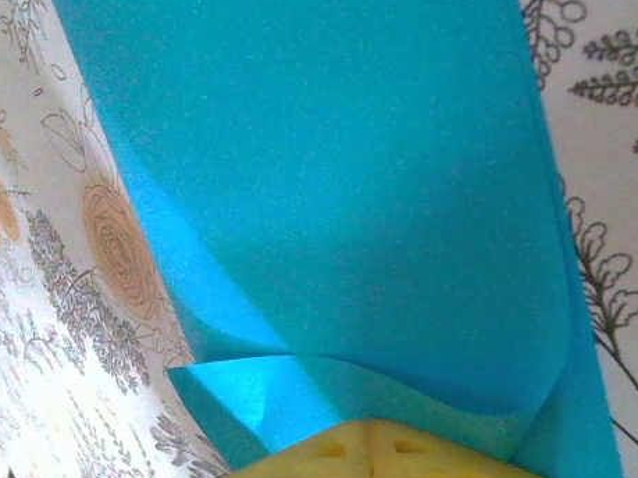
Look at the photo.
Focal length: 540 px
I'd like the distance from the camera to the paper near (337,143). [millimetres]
77 mm
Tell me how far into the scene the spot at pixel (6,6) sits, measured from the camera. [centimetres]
14.9 cm
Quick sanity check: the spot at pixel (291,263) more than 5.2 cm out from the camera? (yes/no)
yes
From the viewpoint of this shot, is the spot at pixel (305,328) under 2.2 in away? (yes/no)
no
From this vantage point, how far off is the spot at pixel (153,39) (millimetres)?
105 mm
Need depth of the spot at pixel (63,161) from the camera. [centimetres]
15.8 cm
